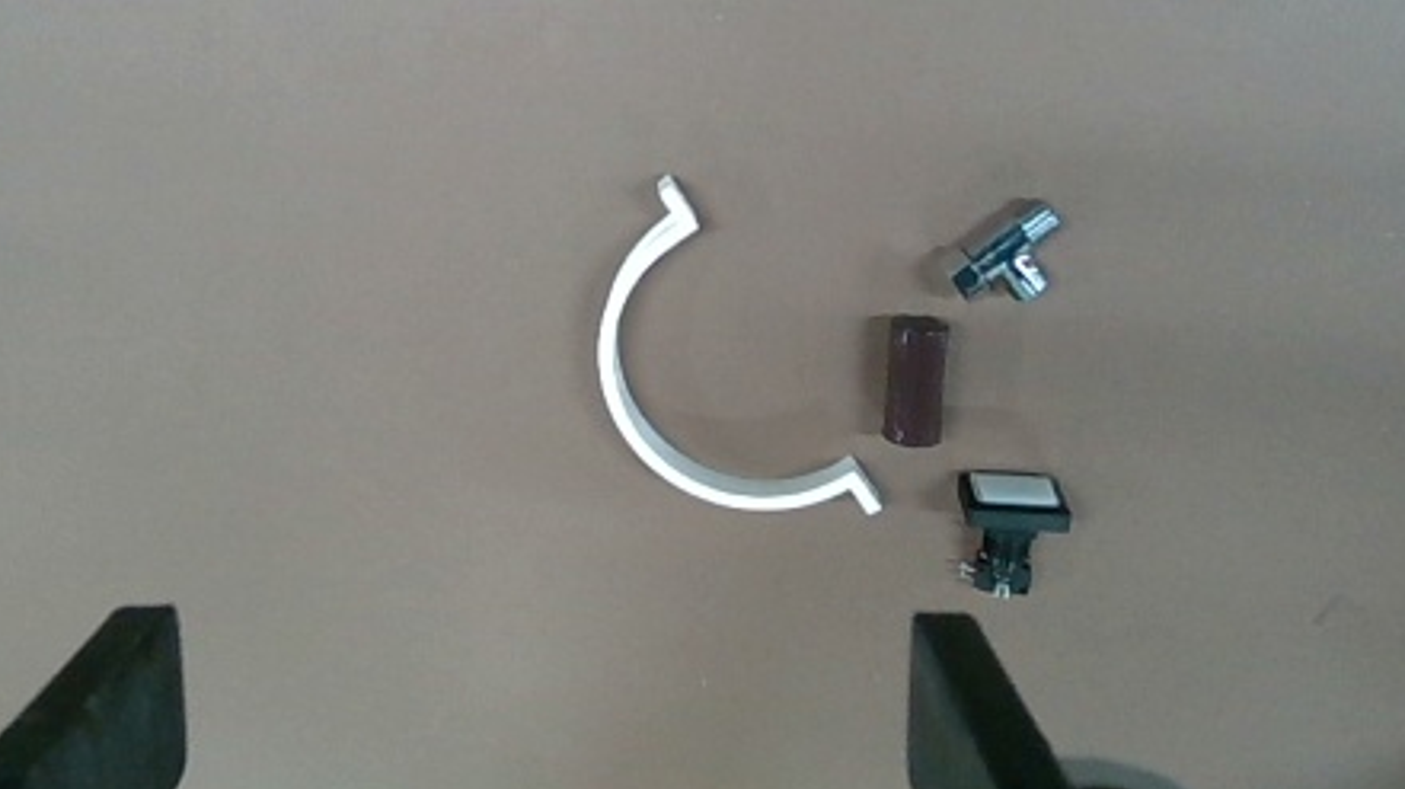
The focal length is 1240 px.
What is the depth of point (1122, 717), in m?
0.661
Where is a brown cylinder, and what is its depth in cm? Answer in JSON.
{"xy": [914, 394], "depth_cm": 60.9}
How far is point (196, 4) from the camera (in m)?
0.628
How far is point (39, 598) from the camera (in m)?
0.703
